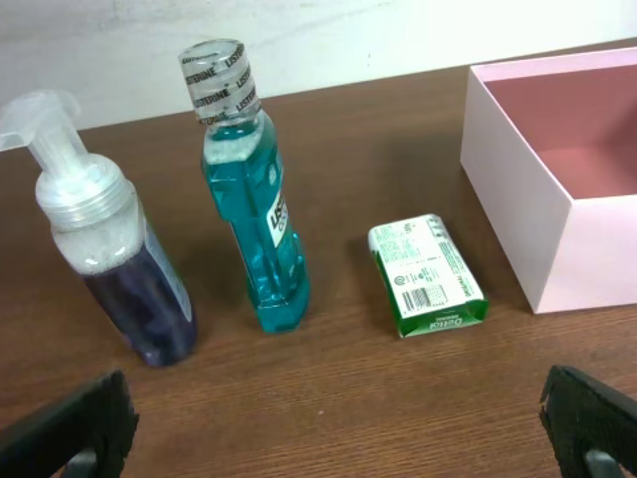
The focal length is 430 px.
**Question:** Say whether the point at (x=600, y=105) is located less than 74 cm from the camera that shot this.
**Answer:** Yes.

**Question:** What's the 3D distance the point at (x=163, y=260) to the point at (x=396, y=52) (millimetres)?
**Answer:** 453

